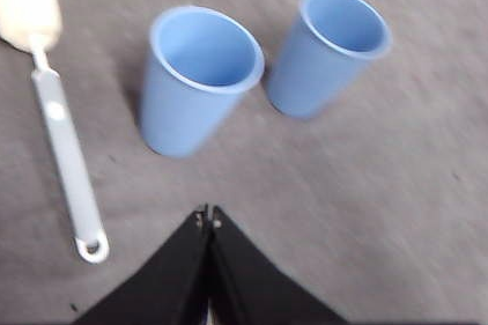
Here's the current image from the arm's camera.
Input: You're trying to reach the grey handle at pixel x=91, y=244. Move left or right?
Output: The answer is left.
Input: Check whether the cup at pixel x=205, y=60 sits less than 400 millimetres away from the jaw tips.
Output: Yes.
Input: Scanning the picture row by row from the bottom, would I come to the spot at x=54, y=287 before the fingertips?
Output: Yes.
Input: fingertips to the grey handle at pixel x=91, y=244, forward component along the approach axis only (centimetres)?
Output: About 20.5 centimetres, forward only.
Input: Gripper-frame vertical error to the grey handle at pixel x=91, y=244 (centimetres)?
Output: You'd move 14.4 centimetres down.
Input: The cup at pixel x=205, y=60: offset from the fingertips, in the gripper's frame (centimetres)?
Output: The gripper should go 0.2 centimetres left, 3.5 centimetres down and 30.8 centimetres forward.
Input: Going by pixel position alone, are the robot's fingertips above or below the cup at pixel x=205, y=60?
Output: The robot's fingertips appear below the cup at pixel x=205, y=60 in the shot.
